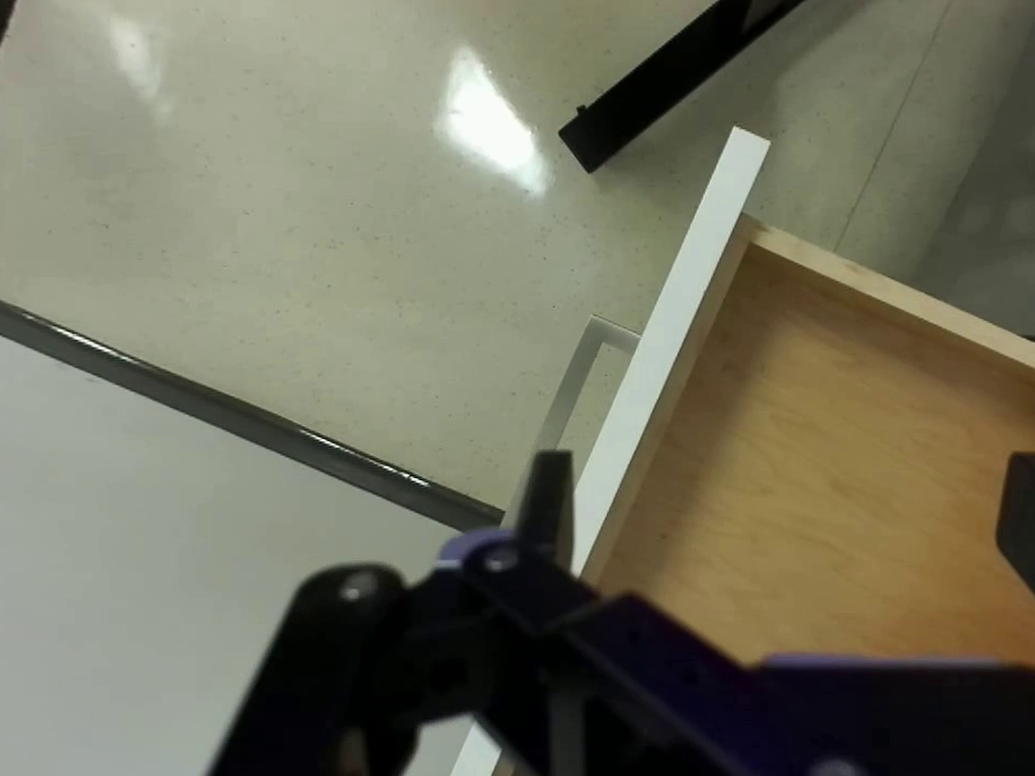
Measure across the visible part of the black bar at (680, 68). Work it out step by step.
True size ≈ 7.2 cm
Opposite edges: (662, 46), (696, 88)
Size in pixels = √((696 - 662)² + (88 - 46)²) = 54 px
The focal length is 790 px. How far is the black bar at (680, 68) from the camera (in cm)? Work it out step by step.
Depth = focal length × true size / size in pixels = 790 × 7.2 / 54 = 105.3 cm
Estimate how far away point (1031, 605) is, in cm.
52.8
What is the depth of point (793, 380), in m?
0.516
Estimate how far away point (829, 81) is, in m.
1.199
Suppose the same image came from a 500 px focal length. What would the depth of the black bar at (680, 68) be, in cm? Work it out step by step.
Depth = focal length × true size / size in pixels = 500 × 7.2 / 54 = 66.7 cm
